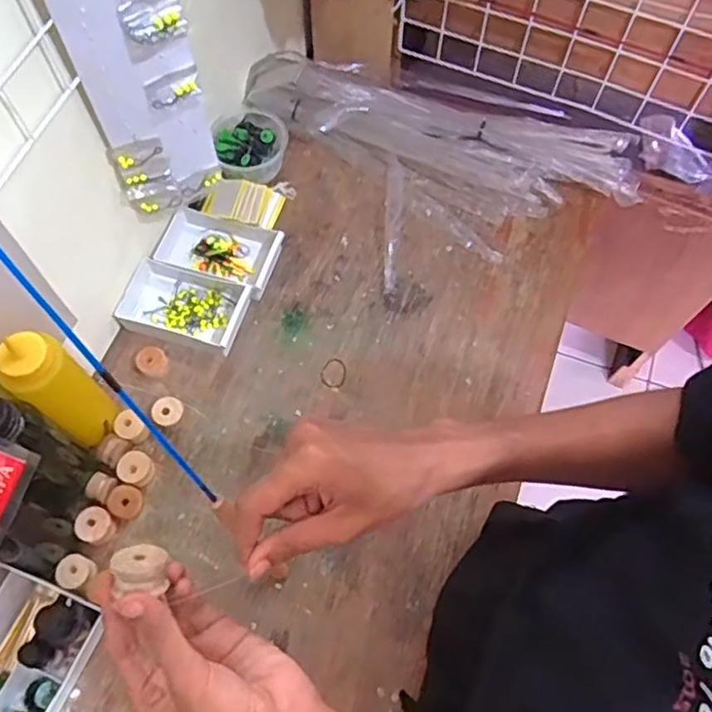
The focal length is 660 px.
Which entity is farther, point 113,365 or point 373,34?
point 373,34

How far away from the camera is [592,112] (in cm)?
93.8

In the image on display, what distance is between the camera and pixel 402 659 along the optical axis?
627mm

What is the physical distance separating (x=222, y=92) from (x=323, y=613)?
64.7 cm

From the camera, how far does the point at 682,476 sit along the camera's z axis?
414mm

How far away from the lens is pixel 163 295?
31.76 inches

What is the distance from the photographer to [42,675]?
626 millimetres

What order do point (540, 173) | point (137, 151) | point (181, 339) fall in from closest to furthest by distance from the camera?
point (137, 151) → point (181, 339) → point (540, 173)

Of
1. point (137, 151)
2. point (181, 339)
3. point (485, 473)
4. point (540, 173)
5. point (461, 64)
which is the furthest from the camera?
point (461, 64)

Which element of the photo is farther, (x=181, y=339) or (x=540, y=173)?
(x=540, y=173)

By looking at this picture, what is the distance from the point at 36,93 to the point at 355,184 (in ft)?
1.385

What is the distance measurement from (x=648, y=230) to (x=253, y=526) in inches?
36.19

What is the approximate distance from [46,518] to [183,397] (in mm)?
193

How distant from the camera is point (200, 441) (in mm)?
729

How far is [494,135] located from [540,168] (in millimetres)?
74

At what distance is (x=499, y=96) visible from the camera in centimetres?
97.7

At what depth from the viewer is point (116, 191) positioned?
702 millimetres

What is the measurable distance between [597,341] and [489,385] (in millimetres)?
916

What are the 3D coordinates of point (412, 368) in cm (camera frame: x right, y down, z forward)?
(6.6, 1.5, 77.2)

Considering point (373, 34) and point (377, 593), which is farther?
point (373, 34)

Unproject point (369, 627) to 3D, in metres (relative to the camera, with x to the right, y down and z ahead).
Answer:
(0.013, 0.262, 0.637)

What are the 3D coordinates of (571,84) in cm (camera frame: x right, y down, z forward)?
(29.6, -37.4, 90.9)

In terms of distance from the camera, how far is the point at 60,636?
596 mm
